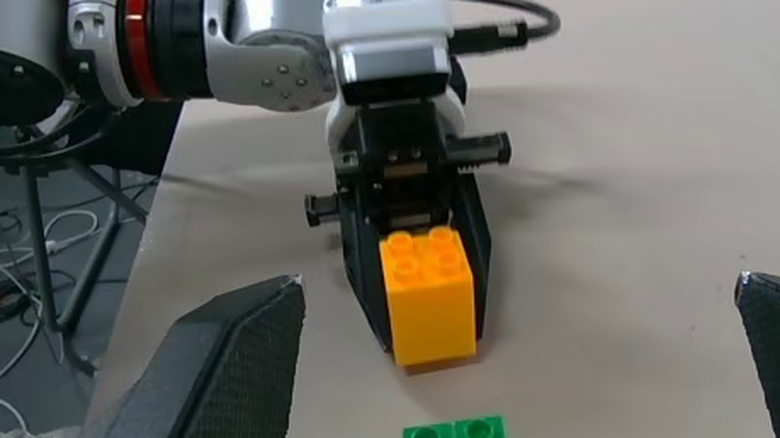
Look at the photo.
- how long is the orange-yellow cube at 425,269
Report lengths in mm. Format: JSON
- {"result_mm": 52}
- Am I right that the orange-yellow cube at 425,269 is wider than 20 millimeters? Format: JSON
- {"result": true}
